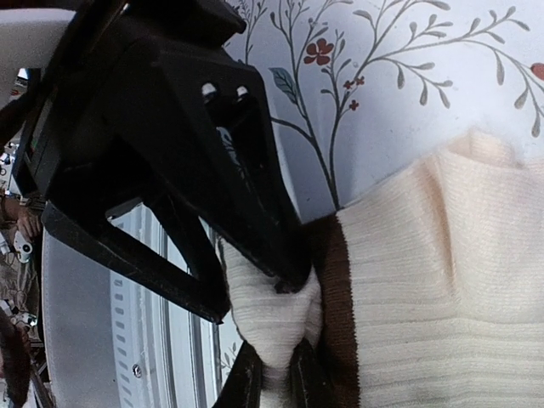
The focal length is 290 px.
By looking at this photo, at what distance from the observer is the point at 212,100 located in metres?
0.086

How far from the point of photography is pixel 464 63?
0.080 m

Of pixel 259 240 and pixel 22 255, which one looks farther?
pixel 22 255

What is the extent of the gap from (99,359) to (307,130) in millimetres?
269

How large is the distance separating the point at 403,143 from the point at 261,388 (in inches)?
3.47

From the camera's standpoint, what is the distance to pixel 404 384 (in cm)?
7.4

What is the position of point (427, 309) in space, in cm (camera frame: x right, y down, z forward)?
(4.7, 3.3, 7.6)

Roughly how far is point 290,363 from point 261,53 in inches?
5.67

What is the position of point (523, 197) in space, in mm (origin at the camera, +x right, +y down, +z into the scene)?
(72, -1, 62)

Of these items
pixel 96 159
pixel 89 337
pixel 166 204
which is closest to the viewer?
pixel 96 159

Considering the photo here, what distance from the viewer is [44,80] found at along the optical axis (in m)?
0.061

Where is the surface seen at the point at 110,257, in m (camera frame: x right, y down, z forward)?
(-0.056, 0.019, 0.088)

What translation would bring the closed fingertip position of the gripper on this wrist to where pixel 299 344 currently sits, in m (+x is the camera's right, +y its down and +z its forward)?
(0.007, -0.009, -0.013)

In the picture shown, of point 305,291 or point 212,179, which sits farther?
point 305,291

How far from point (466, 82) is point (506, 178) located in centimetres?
3.8

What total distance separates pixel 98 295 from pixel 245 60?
0.230 meters

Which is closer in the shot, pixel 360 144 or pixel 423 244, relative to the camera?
pixel 423 244

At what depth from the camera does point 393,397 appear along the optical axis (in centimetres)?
7.4

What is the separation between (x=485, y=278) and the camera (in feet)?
0.213

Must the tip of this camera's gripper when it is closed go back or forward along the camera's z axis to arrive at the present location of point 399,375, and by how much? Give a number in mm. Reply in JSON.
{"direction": "back", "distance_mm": 18}

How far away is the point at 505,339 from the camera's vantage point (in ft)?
0.195

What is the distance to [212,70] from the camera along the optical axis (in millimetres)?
74

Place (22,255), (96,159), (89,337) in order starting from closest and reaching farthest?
(96,159) → (89,337) → (22,255)

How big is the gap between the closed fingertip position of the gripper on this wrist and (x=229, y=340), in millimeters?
39

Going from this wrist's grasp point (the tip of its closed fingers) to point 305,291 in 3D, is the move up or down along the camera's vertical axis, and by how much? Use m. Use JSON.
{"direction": "up", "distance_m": 0.024}

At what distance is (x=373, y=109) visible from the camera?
0.101 metres

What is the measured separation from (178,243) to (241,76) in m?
0.072
